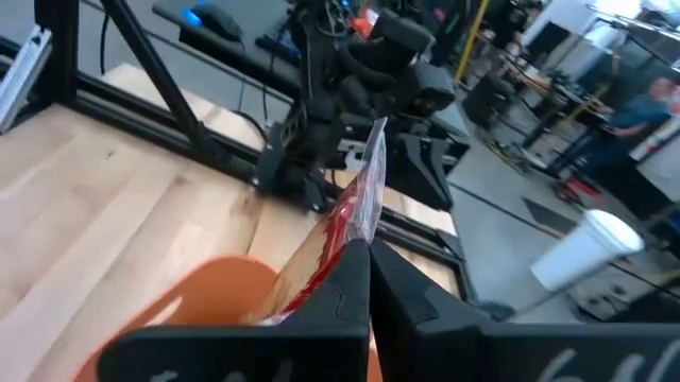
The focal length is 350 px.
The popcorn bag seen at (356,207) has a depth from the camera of 118 millimetres.
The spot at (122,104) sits 536 millimetres from the camera.
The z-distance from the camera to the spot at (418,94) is 331 millimetres.
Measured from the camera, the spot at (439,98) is 339 millimetres away.
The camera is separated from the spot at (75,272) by 356 millimetres.
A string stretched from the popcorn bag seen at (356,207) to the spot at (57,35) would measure 533 millimetres.
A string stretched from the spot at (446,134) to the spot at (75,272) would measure 420 millimetres.
